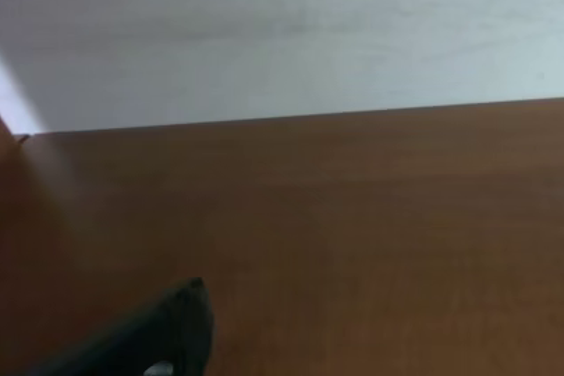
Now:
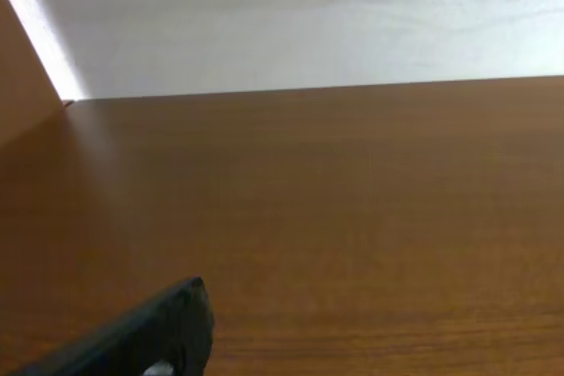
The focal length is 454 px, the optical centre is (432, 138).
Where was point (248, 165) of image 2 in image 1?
[219, 215]
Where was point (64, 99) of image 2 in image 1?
[17, 134]
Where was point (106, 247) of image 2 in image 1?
[69, 323]
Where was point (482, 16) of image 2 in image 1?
[457, 42]
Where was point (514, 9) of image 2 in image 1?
[490, 35]
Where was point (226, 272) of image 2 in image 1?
hidden
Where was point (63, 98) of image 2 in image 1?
[16, 132]
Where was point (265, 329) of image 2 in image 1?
out of view
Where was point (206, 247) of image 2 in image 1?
hidden
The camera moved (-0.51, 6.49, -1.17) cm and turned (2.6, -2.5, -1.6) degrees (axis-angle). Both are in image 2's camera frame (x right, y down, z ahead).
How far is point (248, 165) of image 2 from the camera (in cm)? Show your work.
In image 1: (219, 215)
Lens distortion: small
With the camera's turn undone = (219, 215) rotated by (-2.6, 2.5, 1.6) degrees = (239, 229)
Parallax in y = 229 - 165 = 64 px
Pixels from centre = 229 - 138 = 91 px
Depth = (focal length × move down - pixels from centre × move ahead) / parallax = (454 × 6.49 - 91 × (-1.17)) / 64 = (2946.46 - (-106.47)) / 64 = 3052.93 / 64 = 47.7 cm
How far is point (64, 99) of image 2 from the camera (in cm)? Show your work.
In image 1: (17, 134)
Lens distortion: too large to triangulate
Depth by eye ≈ 65.4 cm
